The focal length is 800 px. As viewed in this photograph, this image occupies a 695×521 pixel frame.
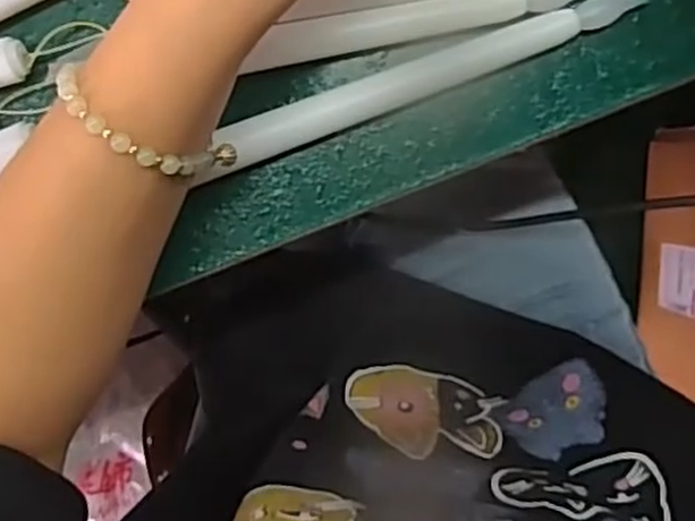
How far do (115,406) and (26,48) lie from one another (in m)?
0.75

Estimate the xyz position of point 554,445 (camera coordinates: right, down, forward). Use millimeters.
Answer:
(105, 94, 427)

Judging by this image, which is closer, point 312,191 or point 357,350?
point 312,191

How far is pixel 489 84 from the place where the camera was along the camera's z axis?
0.30 meters

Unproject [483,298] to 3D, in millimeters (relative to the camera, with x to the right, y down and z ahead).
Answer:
(82, 22, 501)

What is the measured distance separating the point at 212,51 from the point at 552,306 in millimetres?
336

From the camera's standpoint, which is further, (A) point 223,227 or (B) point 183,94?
(A) point 223,227

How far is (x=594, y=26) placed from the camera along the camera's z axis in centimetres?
28.5

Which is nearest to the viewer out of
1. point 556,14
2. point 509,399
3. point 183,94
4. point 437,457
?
point 183,94

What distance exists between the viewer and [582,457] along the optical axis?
0.41 m

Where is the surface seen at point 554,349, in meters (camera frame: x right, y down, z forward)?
(0.121, 0.052, 0.489)

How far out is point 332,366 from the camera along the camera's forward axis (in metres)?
0.47

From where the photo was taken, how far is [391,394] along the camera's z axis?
1.509 ft

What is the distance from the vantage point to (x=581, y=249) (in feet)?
1.71

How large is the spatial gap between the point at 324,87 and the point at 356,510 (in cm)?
17.3

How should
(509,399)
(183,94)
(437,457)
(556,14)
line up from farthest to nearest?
(509,399) > (437,457) > (556,14) > (183,94)

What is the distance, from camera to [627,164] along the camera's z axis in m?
1.05

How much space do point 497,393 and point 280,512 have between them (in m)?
0.19

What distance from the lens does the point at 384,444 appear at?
42.3cm

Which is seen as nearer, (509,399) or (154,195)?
(154,195)

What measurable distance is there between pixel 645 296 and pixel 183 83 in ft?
3.12

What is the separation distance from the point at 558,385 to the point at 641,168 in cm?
68.8

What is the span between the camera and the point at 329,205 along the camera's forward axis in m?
0.30
